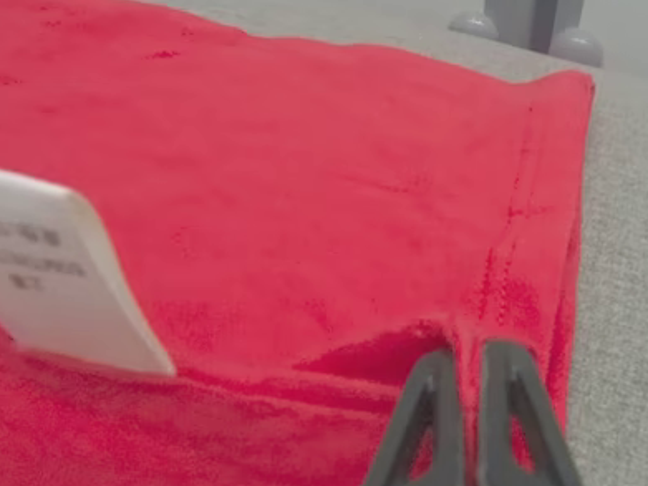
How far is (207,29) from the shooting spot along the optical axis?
0.908ft

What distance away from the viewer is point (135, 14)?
27.7 cm

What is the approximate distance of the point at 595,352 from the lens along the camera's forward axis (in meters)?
0.17

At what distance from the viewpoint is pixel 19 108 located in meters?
0.24

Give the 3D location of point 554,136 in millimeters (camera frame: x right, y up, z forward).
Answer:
(65, 30, 227)

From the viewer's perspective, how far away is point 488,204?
20.3 cm

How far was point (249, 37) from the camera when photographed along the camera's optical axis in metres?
0.28

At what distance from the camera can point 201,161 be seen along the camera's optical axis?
0.22 meters

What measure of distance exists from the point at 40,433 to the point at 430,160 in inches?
4.73

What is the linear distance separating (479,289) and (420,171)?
5.0 cm

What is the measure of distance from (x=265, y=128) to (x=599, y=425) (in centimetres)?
12.3

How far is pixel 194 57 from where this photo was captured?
0.26 metres

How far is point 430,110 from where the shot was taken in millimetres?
244

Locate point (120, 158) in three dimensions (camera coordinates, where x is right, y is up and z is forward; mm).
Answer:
(-50, 21, 218)

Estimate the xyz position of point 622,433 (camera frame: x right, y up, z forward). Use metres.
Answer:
(0.058, -0.037, 0.152)
